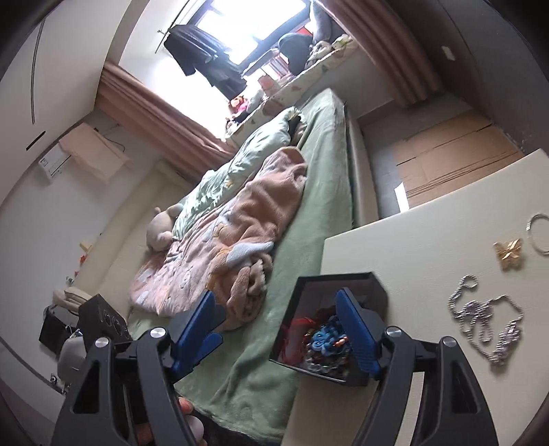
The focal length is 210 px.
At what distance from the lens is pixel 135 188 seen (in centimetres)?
202.4

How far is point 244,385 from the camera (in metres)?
0.28

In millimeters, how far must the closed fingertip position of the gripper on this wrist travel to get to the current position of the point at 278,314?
233

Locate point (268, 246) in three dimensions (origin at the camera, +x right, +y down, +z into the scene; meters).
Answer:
(-0.013, 0.024, 0.452)

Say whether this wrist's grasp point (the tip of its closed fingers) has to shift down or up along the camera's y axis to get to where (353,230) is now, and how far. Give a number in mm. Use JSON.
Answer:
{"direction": "up", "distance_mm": 43}

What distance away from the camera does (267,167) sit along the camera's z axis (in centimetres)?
65.9

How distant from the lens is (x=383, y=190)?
0.95 m

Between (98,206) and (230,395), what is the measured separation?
2347 mm

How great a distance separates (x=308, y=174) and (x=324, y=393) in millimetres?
526

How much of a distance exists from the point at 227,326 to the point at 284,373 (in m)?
0.17

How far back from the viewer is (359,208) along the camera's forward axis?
2.025ft

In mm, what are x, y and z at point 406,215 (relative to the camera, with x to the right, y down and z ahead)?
(195, -29, 267)

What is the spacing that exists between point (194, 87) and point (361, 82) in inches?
75.57

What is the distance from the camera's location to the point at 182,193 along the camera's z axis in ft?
7.78

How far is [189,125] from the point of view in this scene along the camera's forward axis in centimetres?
177.8

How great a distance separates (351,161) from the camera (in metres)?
0.80

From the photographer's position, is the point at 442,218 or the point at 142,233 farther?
the point at 142,233

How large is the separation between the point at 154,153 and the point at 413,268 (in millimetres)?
2873

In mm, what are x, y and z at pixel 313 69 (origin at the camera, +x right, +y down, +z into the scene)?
(295, -1248, 1204)

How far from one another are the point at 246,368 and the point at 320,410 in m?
0.16

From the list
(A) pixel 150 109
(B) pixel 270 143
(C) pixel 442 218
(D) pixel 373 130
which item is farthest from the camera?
(A) pixel 150 109

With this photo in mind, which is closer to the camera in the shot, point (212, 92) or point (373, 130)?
point (373, 130)

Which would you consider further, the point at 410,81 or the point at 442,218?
the point at 410,81

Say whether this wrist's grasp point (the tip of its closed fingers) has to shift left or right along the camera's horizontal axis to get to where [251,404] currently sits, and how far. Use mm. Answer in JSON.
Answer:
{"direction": "left", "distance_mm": 37}

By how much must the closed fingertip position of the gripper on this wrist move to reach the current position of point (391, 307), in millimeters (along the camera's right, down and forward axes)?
(137, 49, 81)

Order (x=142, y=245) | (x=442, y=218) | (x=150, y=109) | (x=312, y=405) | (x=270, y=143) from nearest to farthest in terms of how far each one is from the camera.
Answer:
(x=312, y=405), (x=442, y=218), (x=270, y=143), (x=150, y=109), (x=142, y=245)

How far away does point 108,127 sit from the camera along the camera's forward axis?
180.5cm
